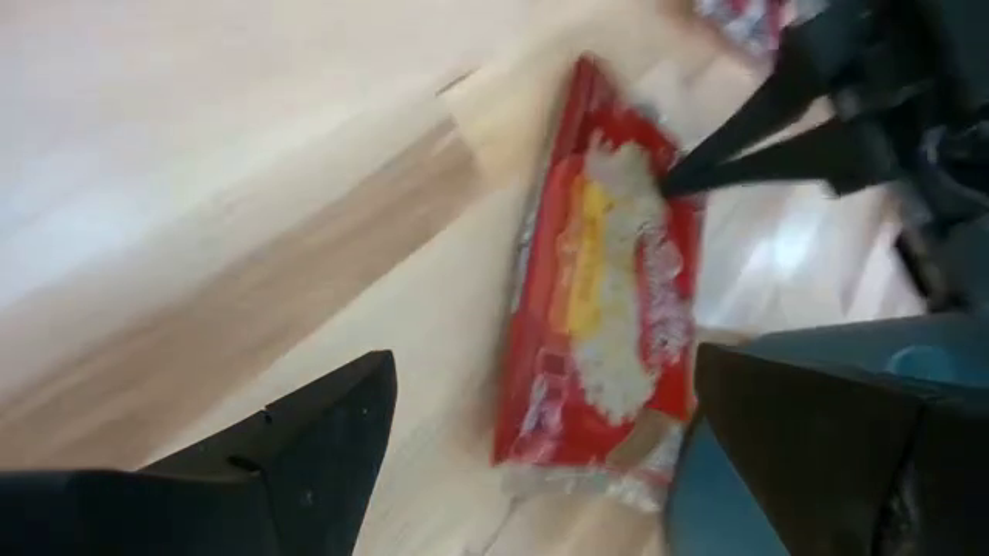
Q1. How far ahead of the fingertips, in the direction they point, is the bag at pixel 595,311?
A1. 9.2 cm

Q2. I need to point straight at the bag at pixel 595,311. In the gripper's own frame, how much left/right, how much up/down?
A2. Right 2.9 cm / down 2.5 cm

